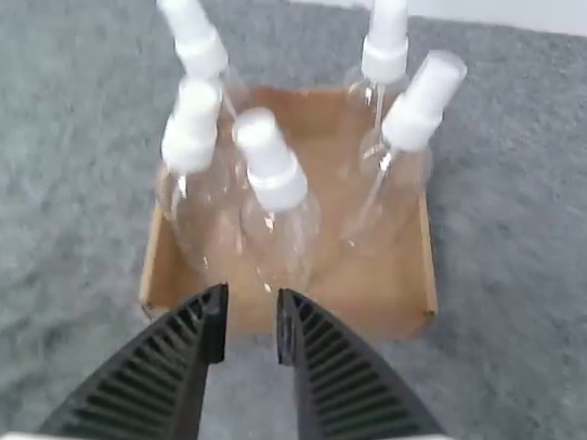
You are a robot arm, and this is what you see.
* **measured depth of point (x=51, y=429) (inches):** 3.2
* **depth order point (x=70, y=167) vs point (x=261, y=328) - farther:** point (x=70, y=167)
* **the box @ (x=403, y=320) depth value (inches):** 13.0
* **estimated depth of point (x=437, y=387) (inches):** 12.8
